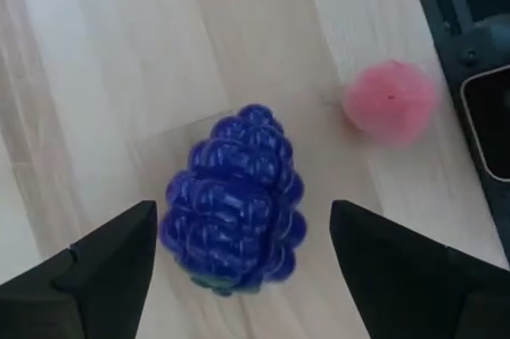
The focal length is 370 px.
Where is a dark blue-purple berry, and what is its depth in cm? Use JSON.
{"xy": [239, 198], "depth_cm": 11.1}
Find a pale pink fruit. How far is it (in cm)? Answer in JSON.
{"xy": [389, 98], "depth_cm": 12.9}
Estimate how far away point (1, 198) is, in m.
0.149
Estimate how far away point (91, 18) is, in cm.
15.2
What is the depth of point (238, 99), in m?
0.152
